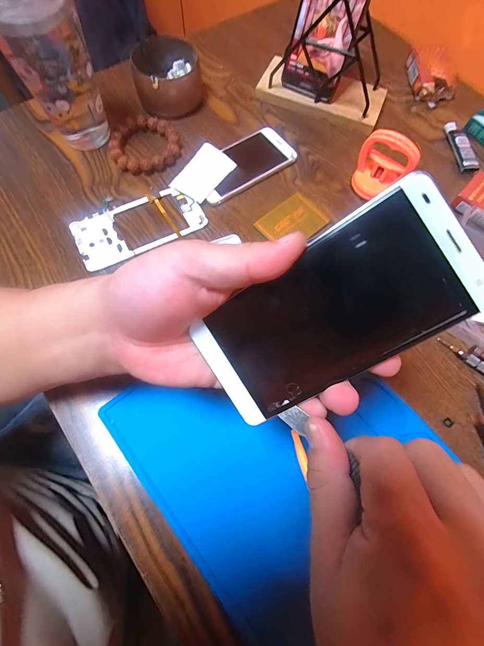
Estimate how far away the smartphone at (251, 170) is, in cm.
39.0
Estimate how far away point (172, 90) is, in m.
0.39
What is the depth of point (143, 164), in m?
0.38
